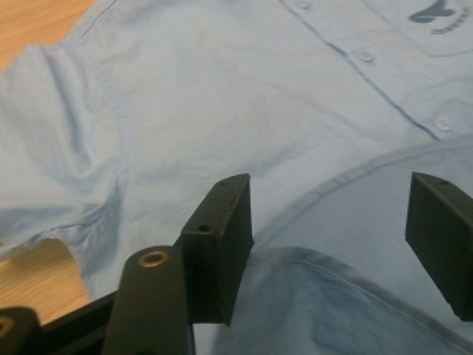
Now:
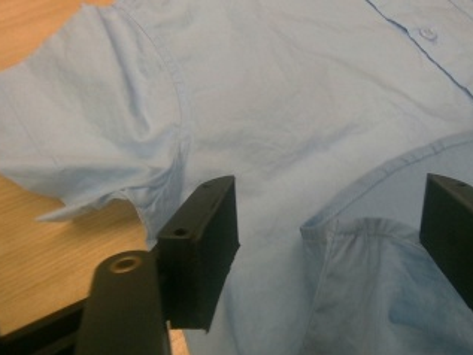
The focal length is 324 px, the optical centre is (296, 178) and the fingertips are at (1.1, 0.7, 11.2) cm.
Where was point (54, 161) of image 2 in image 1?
out of view
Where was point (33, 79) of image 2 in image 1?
out of view
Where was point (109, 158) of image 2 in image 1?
[44, 198]
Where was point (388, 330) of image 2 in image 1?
[312, 350]
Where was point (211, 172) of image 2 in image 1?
[148, 205]
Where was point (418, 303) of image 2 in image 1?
[335, 324]
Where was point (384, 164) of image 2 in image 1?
[317, 187]
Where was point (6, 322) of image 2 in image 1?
out of view
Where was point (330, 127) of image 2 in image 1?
[265, 153]
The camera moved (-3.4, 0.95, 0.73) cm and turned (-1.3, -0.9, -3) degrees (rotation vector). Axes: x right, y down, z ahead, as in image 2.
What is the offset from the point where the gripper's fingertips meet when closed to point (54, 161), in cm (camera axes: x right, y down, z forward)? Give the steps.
Same point in image 1: out of view, so can't triangulate
Depth ≈ 15.5 cm
Right of the camera = (x - centre x) · depth / focal length = (54 - 296) · 15.5 / 324 = -11.6 cm
Down from the camera = (y - centre y) · depth / focal length = (161 - 178) · 15.5 / 324 = -0.8 cm
From the fingertips = (right, down, depth) - fingertips = (-11.6, -0.8, 15.5) - (1.1, 0.7, 11.2) = (-12.7, -1.5, 4.3) cm
Between the fingers? no
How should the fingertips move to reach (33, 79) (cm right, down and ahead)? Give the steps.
Same point in image 1: out of view, so can't triangulate
Depth ≈ 19.9 cm
Right of the camera = (x - centre x) · depth / focal length = (33 - 296) · 19.9 / 324 = -16.2 cm
Down from the camera = (y - centre y) · depth / focal length = (79 - 178) · 19.9 / 324 = -6.1 cm
From the fingertips = (right, down, depth) - fingertips = (-16.2, -6.1, 19.9) - (1.1, 0.7, 11.2) = (-17.3, -6.8, 8.7) cm
Between the fingers? no
